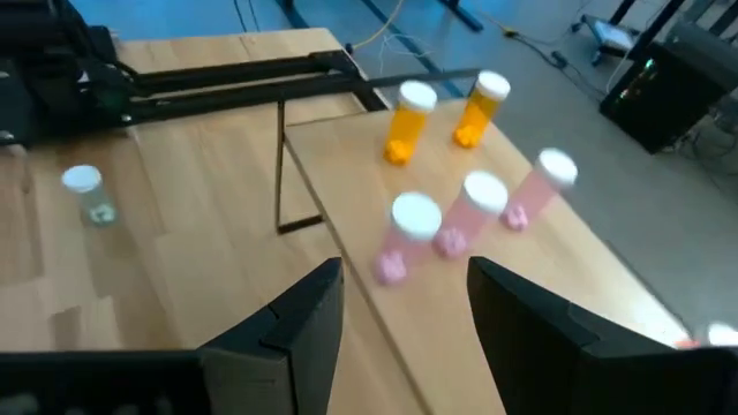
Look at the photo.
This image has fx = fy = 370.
Camera-to-pink bottles seen at (462, 219) range?
Options: 21.0 in | 9.0 in | 13.7 in
9.0 in
closer one? the spot at (331, 347) / the spot at (143, 281)
Options: the spot at (331, 347) | the spot at (143, 281)
the spot at (331, 347)
Which one's nearer, the spot at (172, 172) or the spot at (599, 88)?
Options: the spot at (172, 172) | the spot at (599, 88)
the spot at (172, 172)
The spot at (623, 223) vs the spot at (582, 83): is the first one farther from the camera?
Options: Yes | No
No
Looking at this photo, what's the depth of the spot at (567, 262)?
Options: 5.8 in | 3.1 in | 10.8 in
10.8 in
